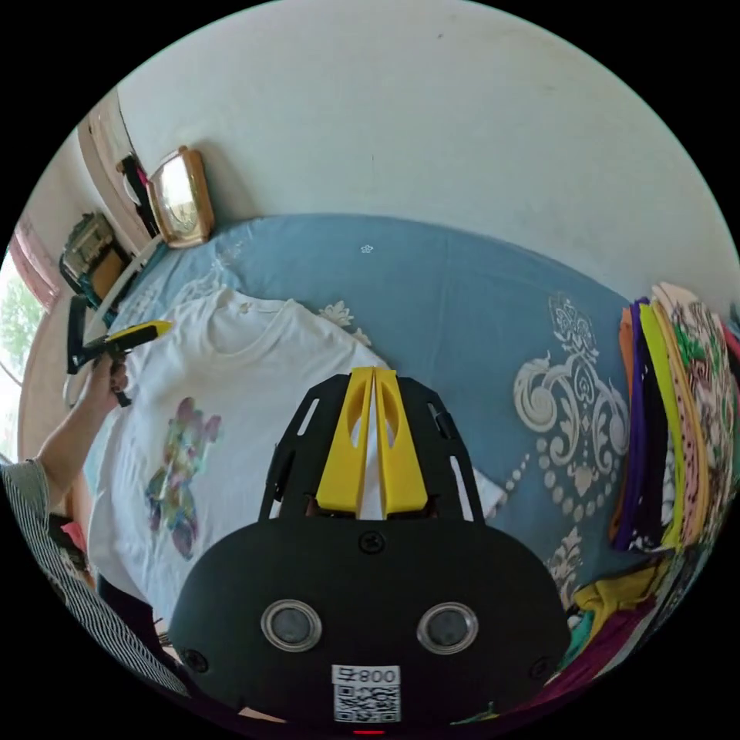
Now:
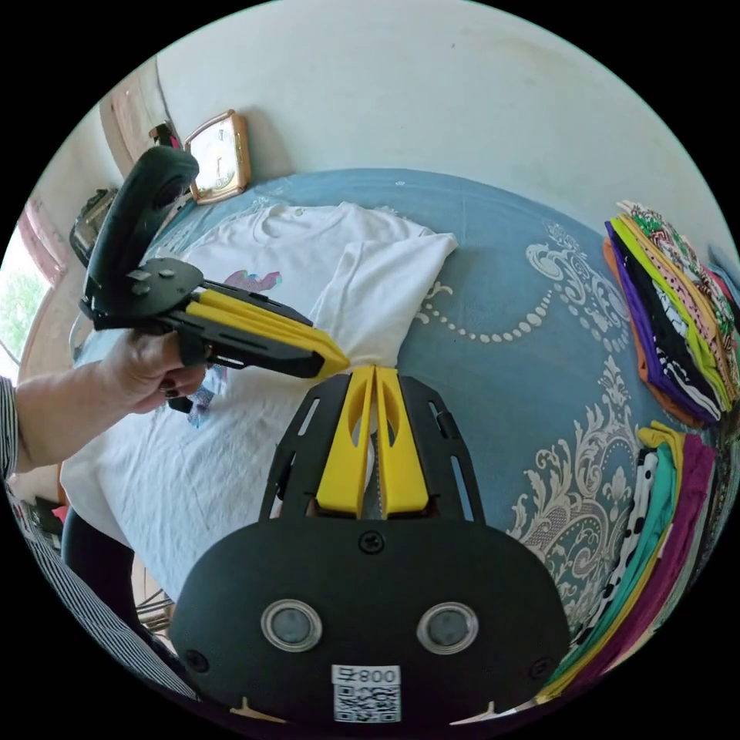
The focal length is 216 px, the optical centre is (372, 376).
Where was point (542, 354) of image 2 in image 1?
hidden
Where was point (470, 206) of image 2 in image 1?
[453, 294]
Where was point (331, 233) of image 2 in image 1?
[270, 362]
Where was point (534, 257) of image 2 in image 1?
[523, 391]
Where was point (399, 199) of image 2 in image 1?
[360, 284]
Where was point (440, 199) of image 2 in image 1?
[414, 281]
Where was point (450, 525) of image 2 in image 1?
on the gripper
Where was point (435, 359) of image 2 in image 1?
hidden
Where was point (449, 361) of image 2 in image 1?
hidden
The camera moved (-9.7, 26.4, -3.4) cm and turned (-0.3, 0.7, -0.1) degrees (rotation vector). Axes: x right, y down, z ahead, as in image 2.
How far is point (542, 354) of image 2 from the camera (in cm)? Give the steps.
In image 1: hidden, so can't triangulate
Estimated depth: about 24.2 cm
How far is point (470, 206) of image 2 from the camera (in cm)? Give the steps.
In image 1: (453, 294)
Lens distortion: too large to triangulate
Estimated depth: about 40.5 cm
